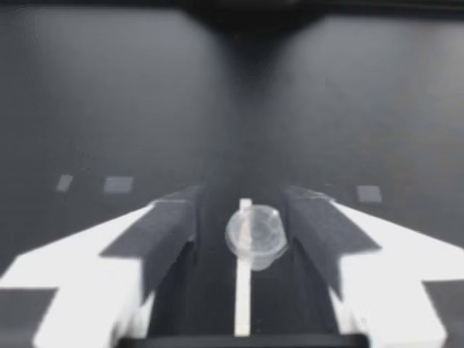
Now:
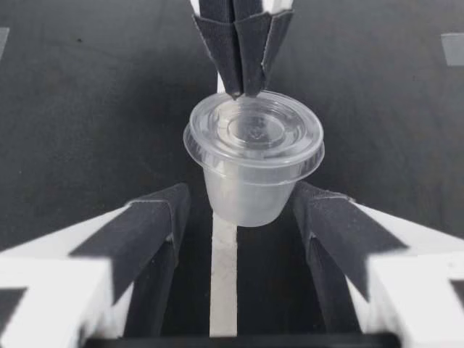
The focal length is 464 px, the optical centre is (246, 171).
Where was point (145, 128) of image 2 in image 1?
[204, 229]
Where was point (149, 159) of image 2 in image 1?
[206, 244]
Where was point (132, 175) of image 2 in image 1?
[198, 251]
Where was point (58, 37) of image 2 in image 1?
[159, 183]
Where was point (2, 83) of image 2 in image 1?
[132, 205]
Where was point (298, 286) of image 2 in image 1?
[279, 304]
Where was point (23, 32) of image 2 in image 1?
[142, 180]
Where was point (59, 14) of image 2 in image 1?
[160, 172]
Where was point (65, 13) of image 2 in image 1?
[163, 172]
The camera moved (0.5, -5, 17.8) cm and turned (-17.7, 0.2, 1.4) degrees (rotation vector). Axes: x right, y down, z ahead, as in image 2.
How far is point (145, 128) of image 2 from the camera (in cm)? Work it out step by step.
Same point in image 1: (204, 229)
Lens distortion: small
Corrected for the turn = (204, 229) rotated by (17.7, -0.2, -1.4) degrees = (202, 85)
Parallax in x = 202 - 145 = 57 px
Pixels from centre = 202 - 246 = -44 px
Depth = (focal length · move right - pixels from centre · move ahead) / parallax = (464 · 0.5 - (-44) · 17.8) / 57 = (232 - (-783.2)) / 57 = 1015.2 / 57 = 17.8 cm
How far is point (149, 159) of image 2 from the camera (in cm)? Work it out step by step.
Same point in image 1: (206, 244)
Lens distortion: small
Corrected for the turn = (206, 244) rotated by (17.7, -0.2, -1.4) degrees = (204, 101)
Parallax in y = 101 - 159 = -58 px
Pixels from centre = 101 - 171 = -70 px
Depth = (focal length · move down - pixels from centre · move ahead) / parallax = (464 · (-5) - (-70) · 17.8) / (-58) = (-2320 - (-1246)) / (-58) = -1074 / (-58) = 18.5 cm
